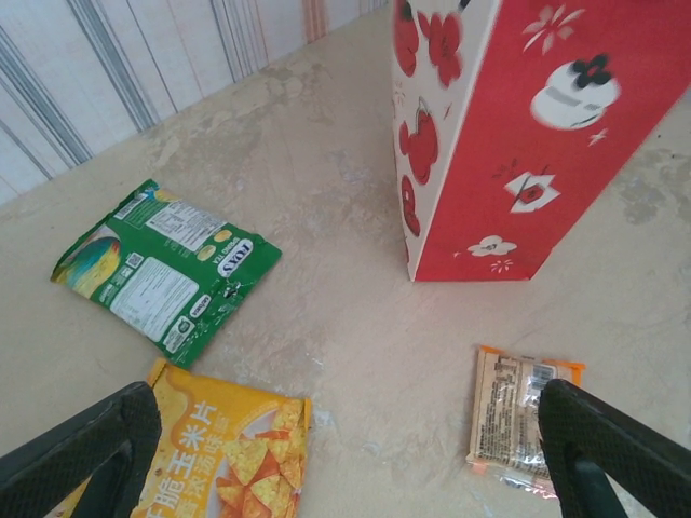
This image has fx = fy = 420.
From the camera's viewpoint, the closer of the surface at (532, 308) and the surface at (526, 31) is the surface at (526, 31).
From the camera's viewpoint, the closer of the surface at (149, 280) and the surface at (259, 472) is the surface at (259, 472).
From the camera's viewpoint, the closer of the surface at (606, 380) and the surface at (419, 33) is the surface at (419, 33).
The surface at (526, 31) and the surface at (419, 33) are 4.3 inches apart.
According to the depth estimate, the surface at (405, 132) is 13.8 inches from the camera.
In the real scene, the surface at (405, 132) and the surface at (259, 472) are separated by 11.1 inches, point to point.
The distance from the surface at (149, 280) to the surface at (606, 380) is 15.3 inches.
